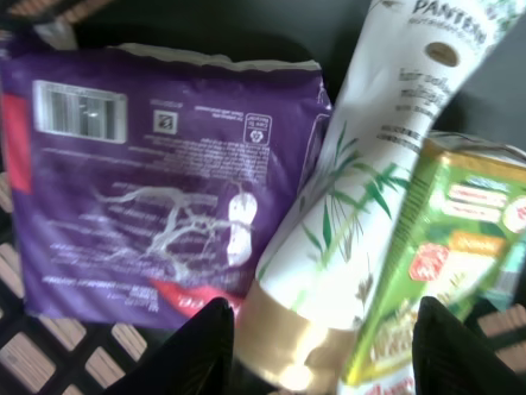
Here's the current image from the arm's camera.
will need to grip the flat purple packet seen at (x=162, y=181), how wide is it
11.5 centimeters
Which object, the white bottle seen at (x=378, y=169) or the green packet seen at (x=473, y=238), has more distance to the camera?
the green packet
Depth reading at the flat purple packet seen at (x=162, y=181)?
15.2 centimeters
